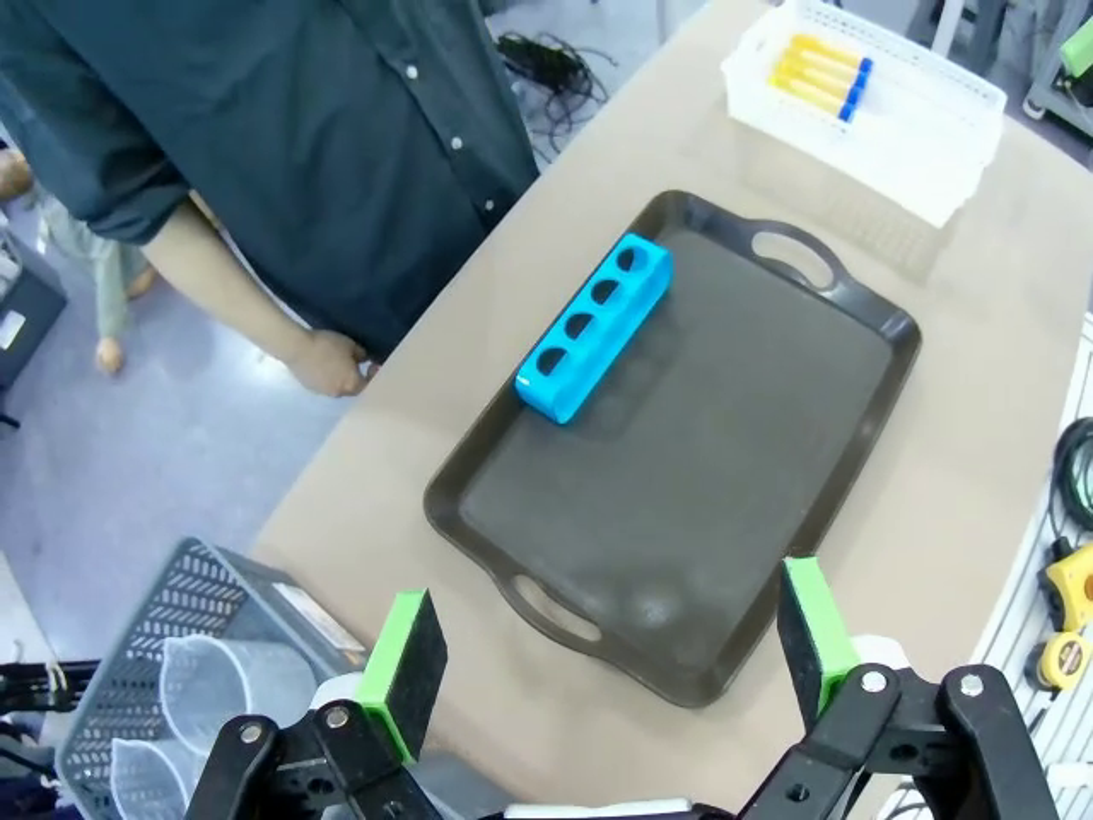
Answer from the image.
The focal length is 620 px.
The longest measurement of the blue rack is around 17.3 centimetres.
